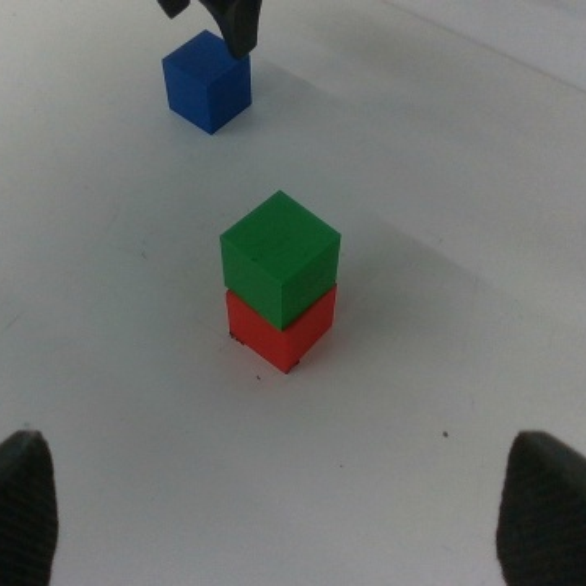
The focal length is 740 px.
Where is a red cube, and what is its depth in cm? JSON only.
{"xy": [279, 344], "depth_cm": 44.8}
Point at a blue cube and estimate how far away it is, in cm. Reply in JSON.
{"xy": [207, 75], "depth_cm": 55.9}
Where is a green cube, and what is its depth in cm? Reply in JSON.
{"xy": [279, 244], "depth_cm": 40.0}
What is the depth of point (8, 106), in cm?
62.3
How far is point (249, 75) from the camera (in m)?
0.59
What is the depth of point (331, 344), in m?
0.49
